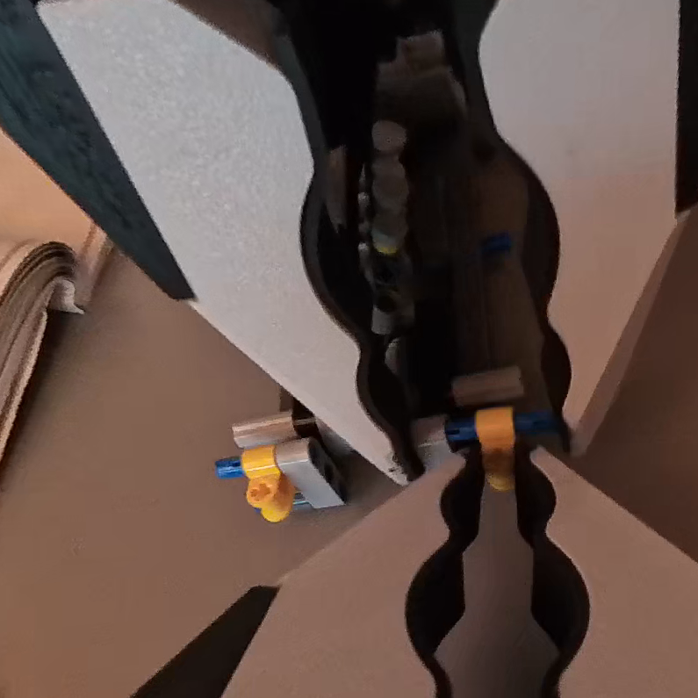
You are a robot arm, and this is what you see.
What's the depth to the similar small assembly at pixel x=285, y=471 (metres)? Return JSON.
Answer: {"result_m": 0.167}
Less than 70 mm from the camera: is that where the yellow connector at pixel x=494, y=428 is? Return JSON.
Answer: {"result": false}
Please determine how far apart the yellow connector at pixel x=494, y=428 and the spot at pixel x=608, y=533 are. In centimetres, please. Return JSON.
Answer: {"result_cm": 4.9}
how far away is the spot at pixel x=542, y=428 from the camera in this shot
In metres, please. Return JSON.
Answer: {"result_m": 0.146}
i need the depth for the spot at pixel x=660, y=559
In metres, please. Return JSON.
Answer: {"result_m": 0.089}
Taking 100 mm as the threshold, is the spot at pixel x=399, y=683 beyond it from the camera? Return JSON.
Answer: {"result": false}
